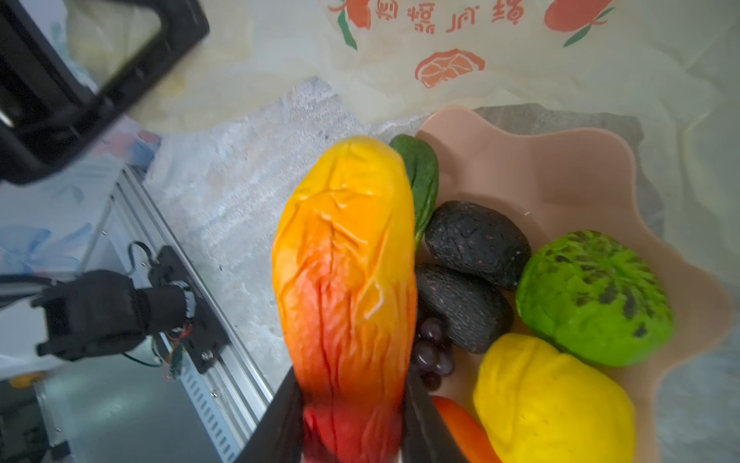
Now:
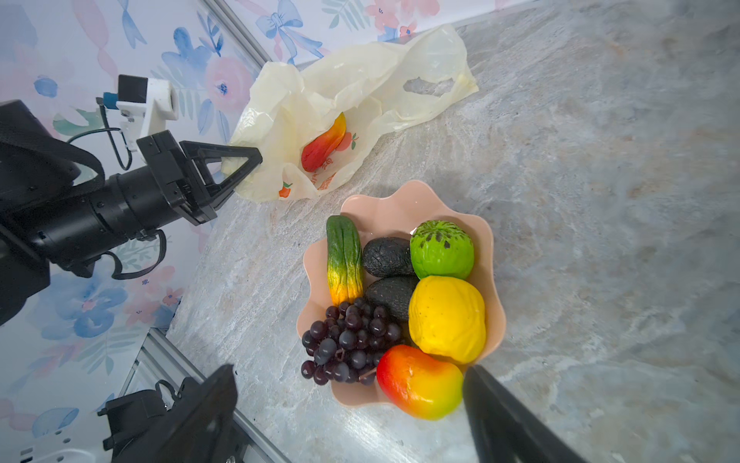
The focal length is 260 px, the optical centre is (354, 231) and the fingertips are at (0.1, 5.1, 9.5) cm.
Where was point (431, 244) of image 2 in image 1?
[606, 314]
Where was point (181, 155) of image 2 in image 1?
out of view
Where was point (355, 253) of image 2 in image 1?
[423, 218]
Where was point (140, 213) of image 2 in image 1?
out of view
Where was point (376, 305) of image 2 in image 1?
[429, 313]
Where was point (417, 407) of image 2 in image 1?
out of view
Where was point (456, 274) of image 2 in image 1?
[615, 372]
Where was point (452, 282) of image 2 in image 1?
[609, 398]
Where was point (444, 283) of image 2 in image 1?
[595, 395]
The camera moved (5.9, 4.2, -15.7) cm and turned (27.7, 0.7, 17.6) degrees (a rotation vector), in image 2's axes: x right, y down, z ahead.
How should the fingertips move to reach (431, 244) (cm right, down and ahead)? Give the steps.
Same point in image 1: (606, 314)
Lens distortion: small
Corrected for the turn = (606, 314) rotated by (-27.7, -0.7, -17.6) degrees = (695, 373)
Disparity in x = 695 − 431 = 264 px
Pixels from centre = 695 − 354 = 341 px
Depth = (focal length × move right − pixels from centre × move ahead) ÷ disparity = (260 × 5.9 − 341 × (-15.7)) ÷ 264 = (1534 − (-5353.7)) ÷ 264 = 6887.7 ÷ 264 = 26.1 cm
Right of the camera = (x − centre x) × depth ÷ focal length = (431 − 354) × 26.1 ÷ 260 = 7.7 cm
Down from the camera = (y − centre y) × depth ÷ focal length = (244 − 231) × 26.1 ÷ 260 = 1.3 cm
From the fingertips = (right, down, depth) − fingertips = (7.7, 1.3, 26.1) − (0.1, 5.1, 9.5) = (7.6, -3.8, 16.6) cm
Is that point where the fingertips would close? no
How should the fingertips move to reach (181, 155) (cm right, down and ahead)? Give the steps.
Same point in image 1: out of view, so can't triangulate
Depth by eye ≈ 25.4 cm
Right of the camera ≈ -16.9 cm
Down from the camera ≈ -6.9 cm
From the fingertips = (right, down, depth) − fingertips = (-16.9, -6.9, 25.4) − (0.1, 5.1, 9.5) = (-17.0, -12.0, 15.9) cm
Is that point where the fingertips would close? no
